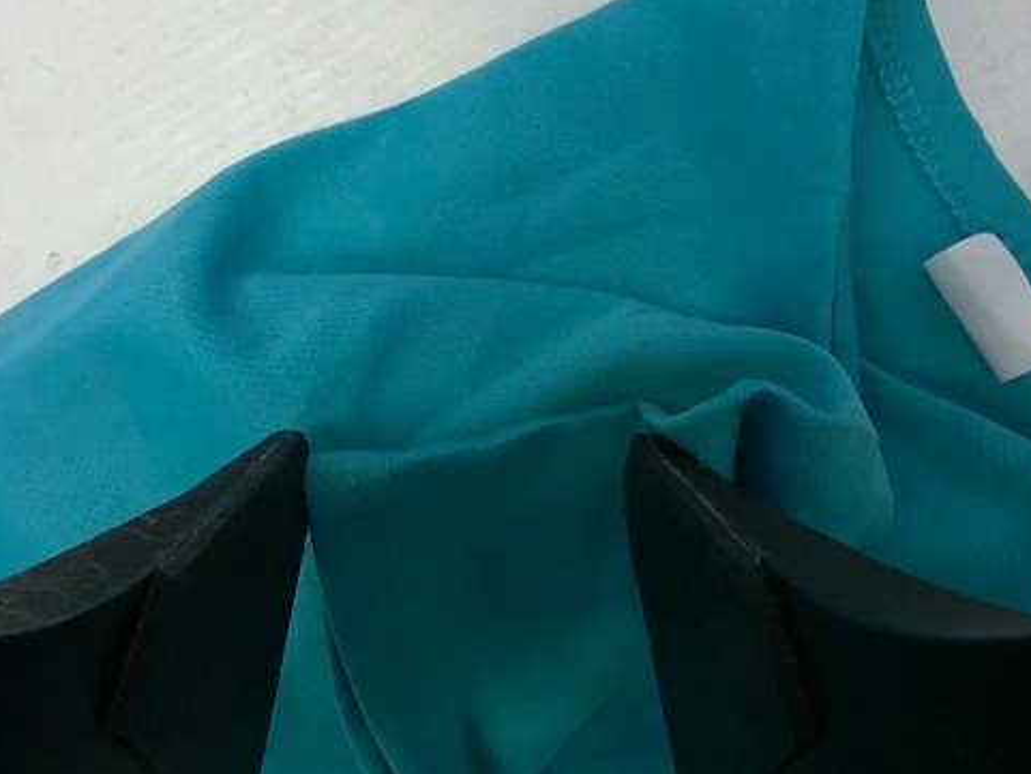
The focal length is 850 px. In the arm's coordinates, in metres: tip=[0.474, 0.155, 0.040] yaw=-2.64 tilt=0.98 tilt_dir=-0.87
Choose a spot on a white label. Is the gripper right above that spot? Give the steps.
White label: at (991, 305)
Where the gripper would land: (450, 439)
Error right in the picture ≈ 0.094 m
Error up in the picture ≈ 0.025 m
Picture right, in the arm's axes = (cos(yaw), sin(yaw)) = (cos(-2.64), sin(-2.64)) = (-0.877, -0.481)
Picture up, in the arm's axes = (-sin(yaw), cos(yaw)) = (0.481, -0.877)
Move = error right * picture right + error up * picture up = 0.094 * (-0.877, -0.481) + 0.025 * (0.481, -0.877) = (-0.070, -0.067) m
New position = tip + move = (0.474, 0.155) + (-0.070, -0.067) = (0.404, 0.088) m
Distance to move = sqrt((-0.070)^2 + (-0.067)^2) = 0.097 m
Lined up (within 0.02 m)? 0.097 >= 0.02, so no
